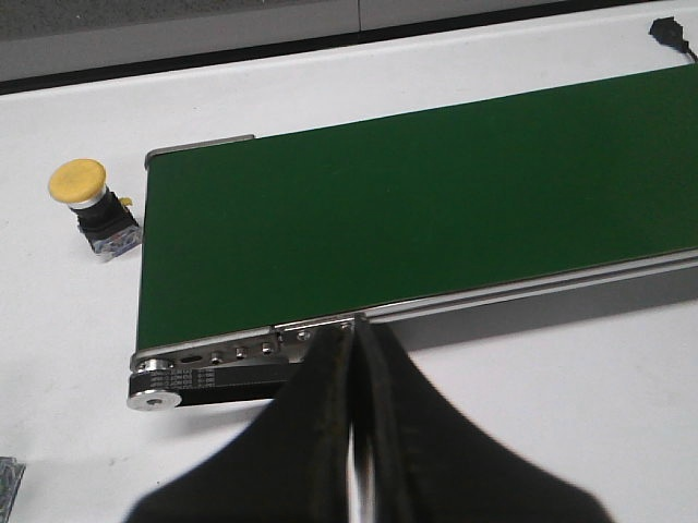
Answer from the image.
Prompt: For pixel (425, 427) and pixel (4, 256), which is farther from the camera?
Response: Pixel (4, 256) is the more distant one.

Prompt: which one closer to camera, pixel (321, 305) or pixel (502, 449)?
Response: Going with pixel (502, 449).

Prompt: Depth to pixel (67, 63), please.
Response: Estimated at 53 cm.

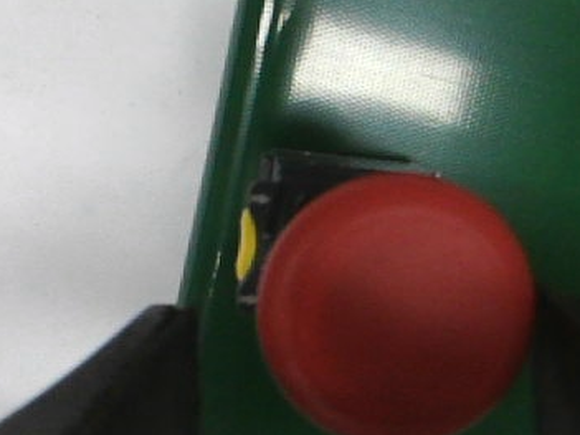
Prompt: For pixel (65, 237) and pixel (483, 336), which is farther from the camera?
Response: Pixel (65, 237) is the more distant one.

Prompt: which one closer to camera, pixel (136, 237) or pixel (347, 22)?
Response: Going with pixel (347, 22).

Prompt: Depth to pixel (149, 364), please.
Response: Estimated at 10 cm.

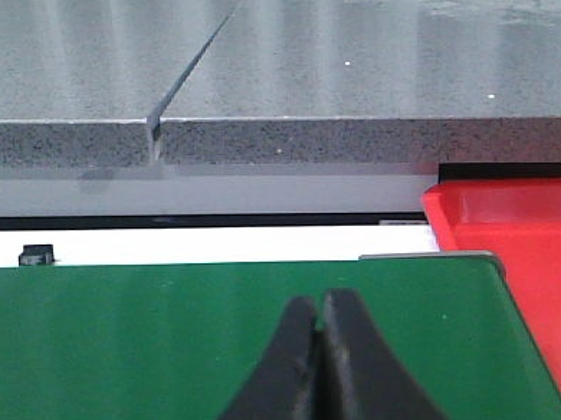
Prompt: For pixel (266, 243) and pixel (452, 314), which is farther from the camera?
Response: Pixel (266, 243) is the more distant one.

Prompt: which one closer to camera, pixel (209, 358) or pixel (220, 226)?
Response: Going with pixel (209, 358).

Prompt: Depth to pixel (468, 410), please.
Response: Estimated at 28 cm.

